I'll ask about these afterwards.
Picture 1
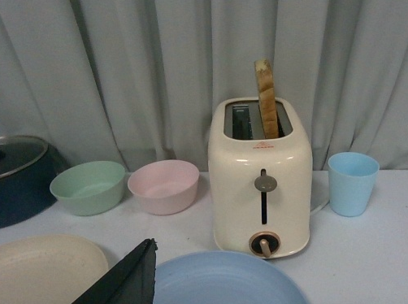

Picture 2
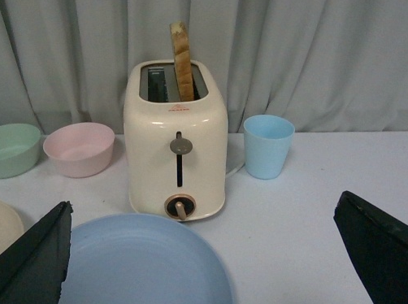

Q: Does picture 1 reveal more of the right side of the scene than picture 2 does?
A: no
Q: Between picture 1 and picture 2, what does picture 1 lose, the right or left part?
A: right
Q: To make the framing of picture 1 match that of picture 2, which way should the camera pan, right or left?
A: right
